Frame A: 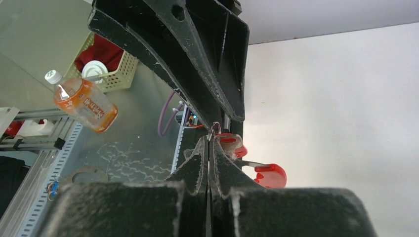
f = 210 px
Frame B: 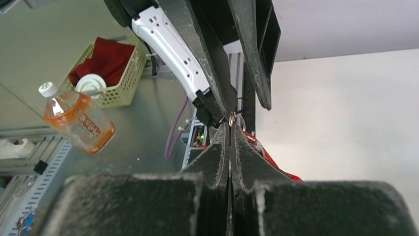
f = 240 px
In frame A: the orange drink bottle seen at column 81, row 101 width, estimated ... 100 millimeters
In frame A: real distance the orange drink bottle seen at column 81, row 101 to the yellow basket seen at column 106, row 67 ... 248 millimeters
